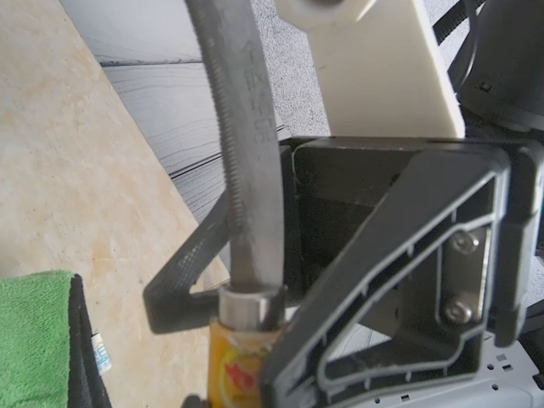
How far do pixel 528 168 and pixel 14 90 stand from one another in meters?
0.449

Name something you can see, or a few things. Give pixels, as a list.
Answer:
- labelled sickle [246,115]

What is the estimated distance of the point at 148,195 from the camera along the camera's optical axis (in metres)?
0.517

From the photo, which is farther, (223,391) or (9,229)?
(9,229)

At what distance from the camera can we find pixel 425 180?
0.323 ft

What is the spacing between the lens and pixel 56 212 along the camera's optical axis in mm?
346

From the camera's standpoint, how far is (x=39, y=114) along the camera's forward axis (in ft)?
1.253

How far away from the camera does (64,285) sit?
22.8 cm

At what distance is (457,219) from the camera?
0.097 metres

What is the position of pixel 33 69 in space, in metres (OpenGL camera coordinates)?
(-0.292, 0.153, -0.404)

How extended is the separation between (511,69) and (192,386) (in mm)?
424

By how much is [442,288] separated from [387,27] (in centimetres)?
7.2

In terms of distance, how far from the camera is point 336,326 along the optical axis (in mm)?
82

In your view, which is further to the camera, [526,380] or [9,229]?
[526,380]

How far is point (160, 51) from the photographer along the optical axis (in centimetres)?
59.7

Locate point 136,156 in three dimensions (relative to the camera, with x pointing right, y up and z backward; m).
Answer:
(-0.213, 0.069, -0.534)

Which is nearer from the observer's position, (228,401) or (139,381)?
(228,401)

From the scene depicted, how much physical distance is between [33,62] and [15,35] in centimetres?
3.3
